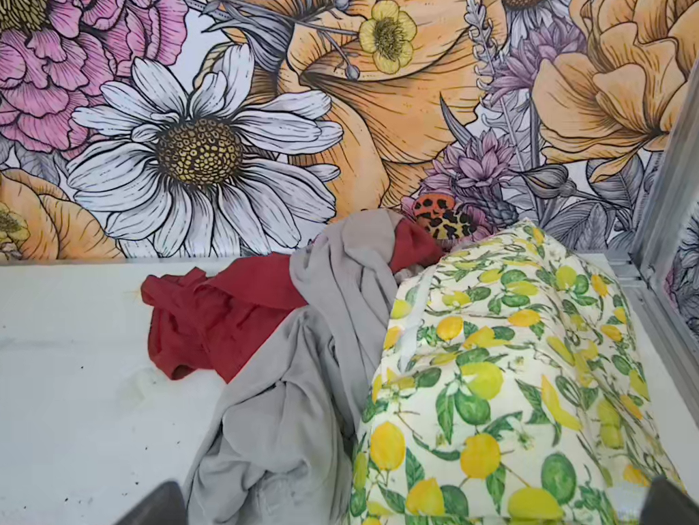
Find the depth of the grey cloth at pixel column 294, row 419.

The grey cloth at pixel column 294, row 419 sits about 31.0 centimeters away.

Find the depth of the lemon-print cloth at pixel column 501, row 377.

The lemon-print cloth at pixel column 501, row 377 sits about 26.6 centimeters away.

Find the depth of the red cloth at pixel column 217, row 313.

The red cloth at pixel column 217, row 313 sits about 46.4 centimeters away.

Looking at the gripper, is the grey cloth at pixel column 294, row 419 off to its left or its right?

Hmm, left.

Estimate how far the lemon-print cloth at pixel column 501, row 377 sits to the left or right of the gripper tips.

Something like 5.4 centimeters right.

Which side would I find the red cloth at pixel column 217, row 313 on relative to my fingers, left or right?

Easy: left.

